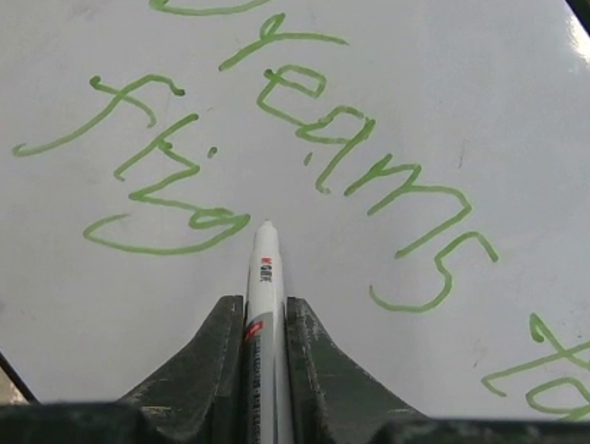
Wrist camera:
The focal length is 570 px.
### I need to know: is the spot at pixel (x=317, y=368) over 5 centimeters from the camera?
Yep

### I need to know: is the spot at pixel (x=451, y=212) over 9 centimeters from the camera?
Yep

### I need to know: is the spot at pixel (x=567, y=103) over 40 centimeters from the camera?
Nope

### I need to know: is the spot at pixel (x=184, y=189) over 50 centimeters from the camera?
Nope

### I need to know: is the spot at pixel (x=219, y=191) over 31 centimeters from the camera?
Nope

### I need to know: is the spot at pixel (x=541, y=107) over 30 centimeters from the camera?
Nope

